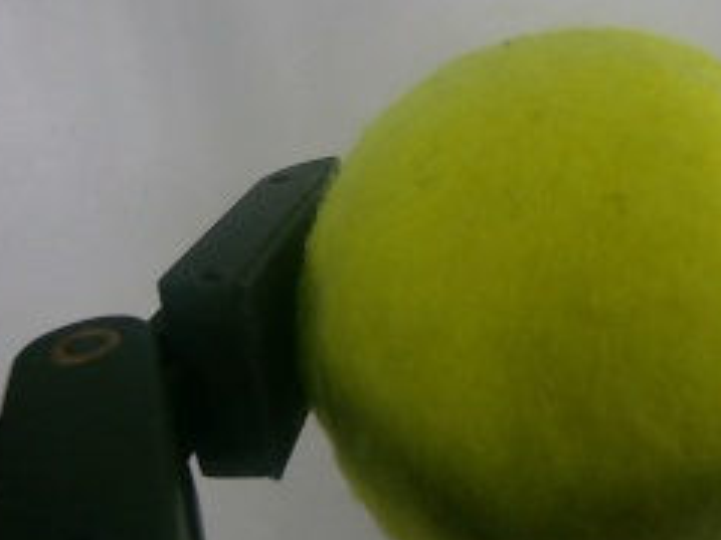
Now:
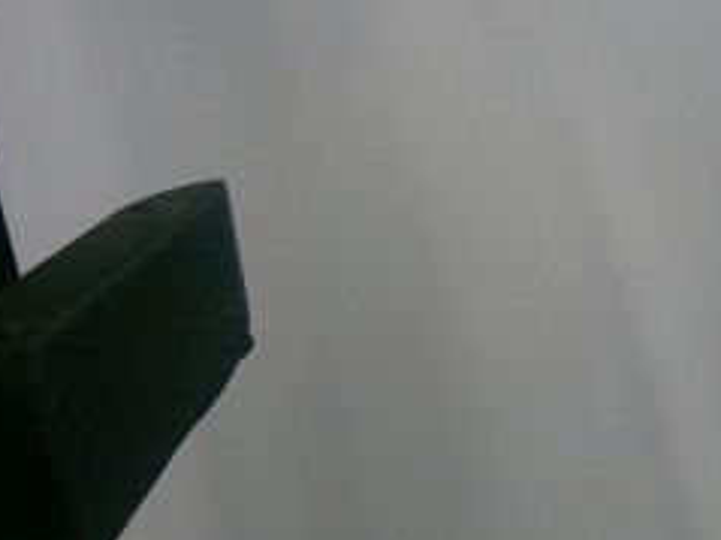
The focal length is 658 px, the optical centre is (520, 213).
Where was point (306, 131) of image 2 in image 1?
[287, 159]
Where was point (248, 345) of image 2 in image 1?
on the gripper
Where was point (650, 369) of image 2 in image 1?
hidden
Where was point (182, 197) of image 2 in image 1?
on the gripper
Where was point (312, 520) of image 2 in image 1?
out of view
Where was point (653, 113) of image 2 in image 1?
hidden
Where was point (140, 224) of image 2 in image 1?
on the gripper
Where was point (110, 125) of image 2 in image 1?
[61, 137]
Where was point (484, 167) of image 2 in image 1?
hidden
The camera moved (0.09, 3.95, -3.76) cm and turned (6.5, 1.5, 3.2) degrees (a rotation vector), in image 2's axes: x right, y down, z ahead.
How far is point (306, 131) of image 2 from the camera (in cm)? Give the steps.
Match in image 1: (287, 159)
Lens distortion: small
With the camera's turn undone = (287, 159) rotated by (-6.5, -1.5, -3.2) degrees = (267, 247)
Disparity in y = 247 − 131 = 116 px
Pixels from centre = 247 − 213 = 34 px
Depth = (focal length × move down − pixels from centre × move ahead) / disparity = (658 × 3.95 − 34 × (-3.76)) / 116 = (2599.1 − (-127.84)) / 116 = 2726.94 / 116 = 23.5 cm
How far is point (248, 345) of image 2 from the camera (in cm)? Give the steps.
Match in image 1: it moves with the camera, so can't triangulate
Estimated depth ≈ 9.1 cm
